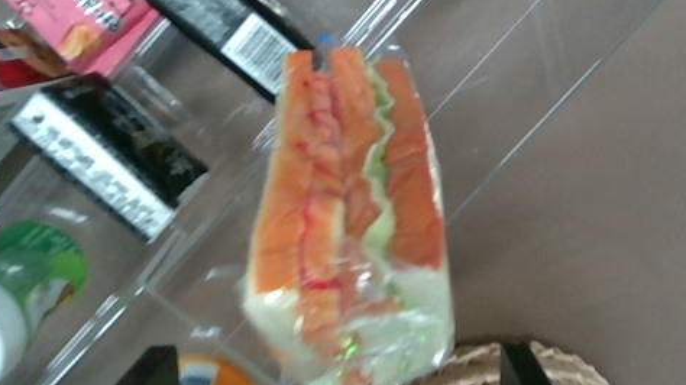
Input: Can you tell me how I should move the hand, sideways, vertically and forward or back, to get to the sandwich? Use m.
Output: 0.003 meters to the right, 0.038 meters up, 0.012 meters back.
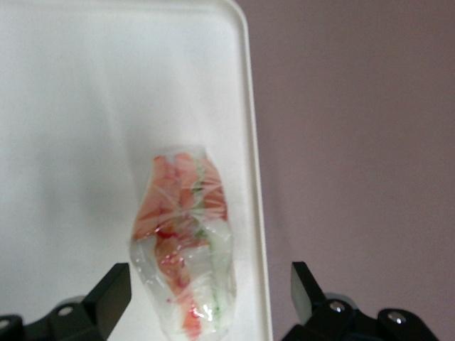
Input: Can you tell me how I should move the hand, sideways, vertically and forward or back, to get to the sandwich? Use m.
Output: 0.020 meters to the left, 0.005 meters up, 0.021 meters forward.
